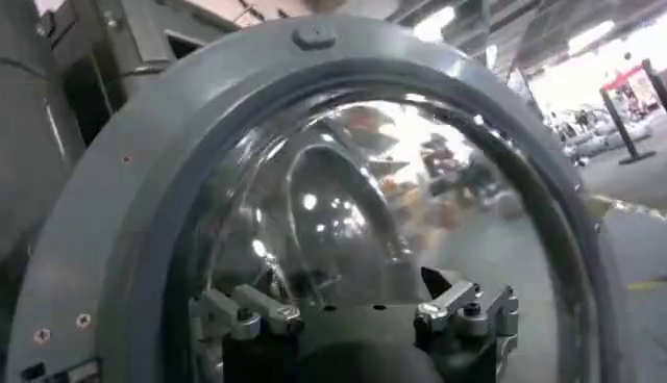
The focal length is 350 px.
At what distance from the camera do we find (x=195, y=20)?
465 millimetres

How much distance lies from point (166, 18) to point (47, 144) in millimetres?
230

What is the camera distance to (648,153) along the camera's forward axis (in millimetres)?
4152

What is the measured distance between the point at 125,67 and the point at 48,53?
0.065 meters

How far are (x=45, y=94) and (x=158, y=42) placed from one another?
0.147 meters

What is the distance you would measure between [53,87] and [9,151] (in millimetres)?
84

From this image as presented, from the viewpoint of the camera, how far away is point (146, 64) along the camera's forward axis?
37.8 centimetres

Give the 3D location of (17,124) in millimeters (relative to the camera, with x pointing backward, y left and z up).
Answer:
(-264, 245, 55)

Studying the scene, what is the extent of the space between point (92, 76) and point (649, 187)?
11.506ft

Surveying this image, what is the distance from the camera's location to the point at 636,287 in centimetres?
127.5

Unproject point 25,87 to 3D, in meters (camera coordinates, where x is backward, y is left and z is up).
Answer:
(-0.280, 0.253, 0.089)

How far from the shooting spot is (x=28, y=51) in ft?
0.971

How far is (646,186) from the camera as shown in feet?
8.834

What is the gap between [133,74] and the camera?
372mm

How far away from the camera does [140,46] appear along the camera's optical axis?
380mm

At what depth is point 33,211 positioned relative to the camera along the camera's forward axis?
9.85 inches

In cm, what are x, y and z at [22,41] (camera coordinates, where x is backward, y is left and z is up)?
(-29.4, 26.8, 13.3)

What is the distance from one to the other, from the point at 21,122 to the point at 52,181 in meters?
0.051
